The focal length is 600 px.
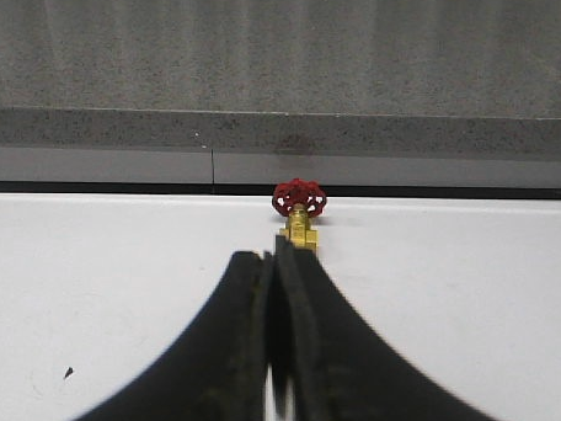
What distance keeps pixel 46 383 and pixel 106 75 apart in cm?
33.5

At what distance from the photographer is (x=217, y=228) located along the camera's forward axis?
56.6cm

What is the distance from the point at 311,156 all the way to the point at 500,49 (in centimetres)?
31.0

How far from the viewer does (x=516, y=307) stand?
0.49 meters

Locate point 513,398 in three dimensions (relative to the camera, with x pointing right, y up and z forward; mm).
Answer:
(154, -123, 420)

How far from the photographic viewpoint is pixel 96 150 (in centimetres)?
58.7

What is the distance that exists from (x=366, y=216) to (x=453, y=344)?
0.546 ft

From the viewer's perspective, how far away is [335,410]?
7.1 cm

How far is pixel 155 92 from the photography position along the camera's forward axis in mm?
596

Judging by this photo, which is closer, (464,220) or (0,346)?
(0,346)

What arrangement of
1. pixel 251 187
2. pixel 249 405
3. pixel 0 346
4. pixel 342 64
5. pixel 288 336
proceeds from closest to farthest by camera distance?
pixel 249 405
pixel 288 336
pixel 0 346
pixel 251 187
pixel 342 64

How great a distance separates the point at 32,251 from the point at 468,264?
37.9 centimetres

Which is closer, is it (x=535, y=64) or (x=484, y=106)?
(x=484, y=106)

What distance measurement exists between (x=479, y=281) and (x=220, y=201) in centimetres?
25.1

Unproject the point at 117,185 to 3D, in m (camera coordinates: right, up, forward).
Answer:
(-0.166, 0.026, 0.613)

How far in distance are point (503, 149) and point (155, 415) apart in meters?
0.57

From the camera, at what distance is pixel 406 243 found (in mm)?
557

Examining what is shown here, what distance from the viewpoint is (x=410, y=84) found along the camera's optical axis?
2.070 ft

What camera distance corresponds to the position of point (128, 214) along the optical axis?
582mm

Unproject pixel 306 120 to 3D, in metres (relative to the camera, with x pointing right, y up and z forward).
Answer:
(0.025, 0.086, 0.568)

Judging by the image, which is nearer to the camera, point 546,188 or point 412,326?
point 412,326

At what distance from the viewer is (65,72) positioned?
2.089 ft

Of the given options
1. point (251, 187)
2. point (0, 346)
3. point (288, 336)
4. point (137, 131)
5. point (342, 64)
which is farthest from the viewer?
point (342, 64)
